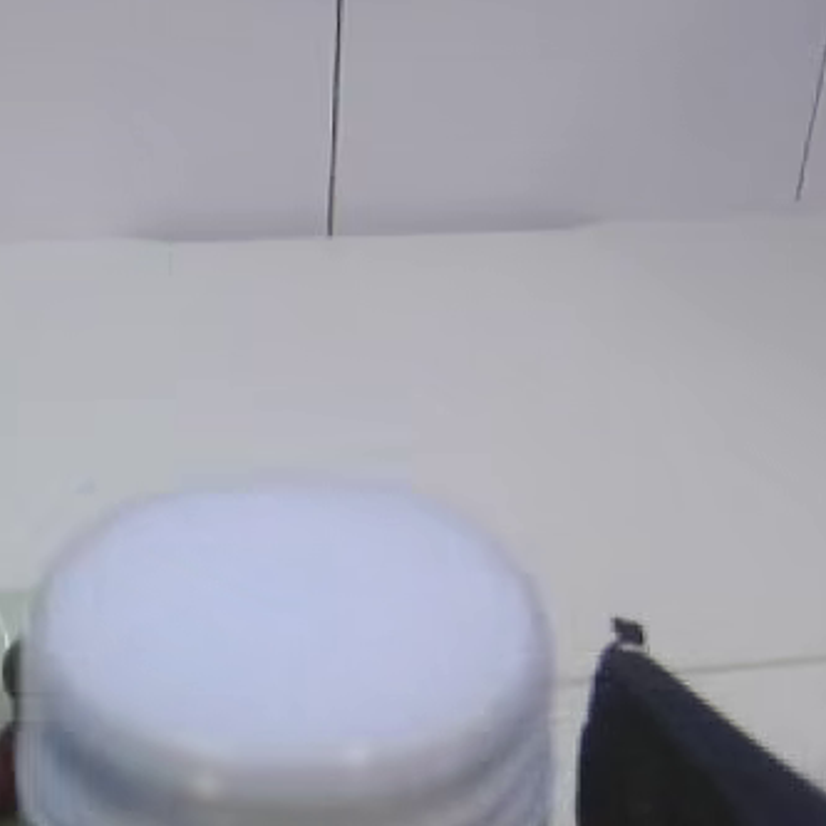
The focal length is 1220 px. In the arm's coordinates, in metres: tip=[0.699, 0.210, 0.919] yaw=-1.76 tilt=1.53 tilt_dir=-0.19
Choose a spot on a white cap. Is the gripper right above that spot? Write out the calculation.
White cap: pixel (284, 628)
Spot straight below the gripper: below the image
Error right in the image ~ -0.002 m
Error up in the image ~ -0.027 m (measured in the arm's xy plane; from this camera angle, the point appears above the landing spot)
Image right, in the arm's axes = (cos(yaw), sin(yaw)) = (cos(-1.76), sin(-1.76)) = (-0.188, -0.982)
Image up, in the arm's axes = (-sin(yaw), cos(yaw)) = (0.982, -0.188)
Move = error right * image right + error up * image up = -0.002 * (-0.188, -0.982) + (-0.027) * (0.982, -0.188) = (-0.026, 0.007) m
Goal = tip + move = (0.699, 0.210) + (-0.026, 0.007) = (0.673, 0.217) m
Distance to move = sqrt((-0.026)**2 + 0.007**2) = 0.027 m
Lined up (within 0.02 m)? 0.027 >= 0.02, so no
